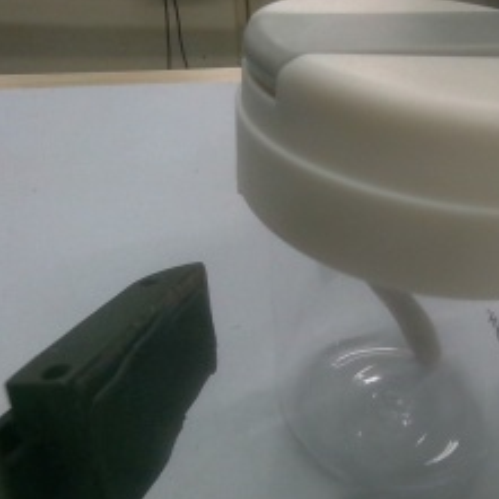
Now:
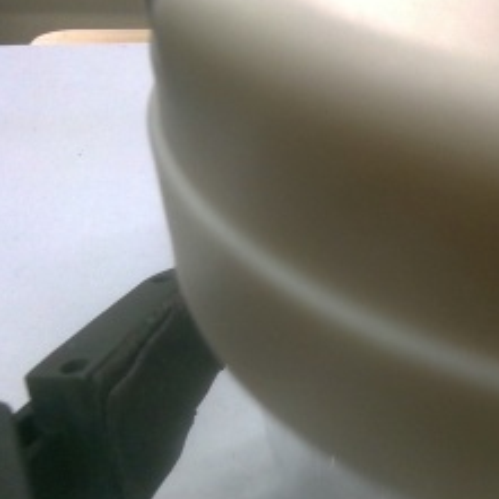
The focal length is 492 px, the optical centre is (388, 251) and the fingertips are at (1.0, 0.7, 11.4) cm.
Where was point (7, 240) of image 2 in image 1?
out of view
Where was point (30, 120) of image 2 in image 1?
out of view
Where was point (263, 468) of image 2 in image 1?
[263, 412]
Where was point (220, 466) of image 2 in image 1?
[225, 415]
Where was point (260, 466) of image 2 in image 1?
[261, 410]
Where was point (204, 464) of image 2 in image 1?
[211, 415]
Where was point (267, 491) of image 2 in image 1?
[268, 427]
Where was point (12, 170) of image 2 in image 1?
out of view
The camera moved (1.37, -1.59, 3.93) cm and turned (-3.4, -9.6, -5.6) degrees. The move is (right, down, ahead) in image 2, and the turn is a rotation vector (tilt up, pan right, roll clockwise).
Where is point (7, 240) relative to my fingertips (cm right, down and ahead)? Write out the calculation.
Same point in image 1: out of view, so can't triangulate
Estimated depth ~ 17.8 cm
Right of the camera ~ -14.0 cm
Down from the camera ~ -0.4 cm
From the fingertips = (right, down, depth) - fingertips = (-14.0, -0.4, 17.8) - (1.0, 0.7, 11.4) = (-15.0, -1.1, 6.4) cm
Between the fingers? no
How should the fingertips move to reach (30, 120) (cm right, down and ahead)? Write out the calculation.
Same point in image 1: out of view, so can't triangulate
Estimated depth ~ 24.1 cm
Right of the camera ~ -17.8 cm
Down from the camera ~ -6.5 cm
From the fingertips = (right, down, depth) - fingertips = (-17.8, -6.5, 24.1) - (1.0, 0.7, 11.4) = (-18.8, -7.2, 12.7) cm
Between the fingers? no
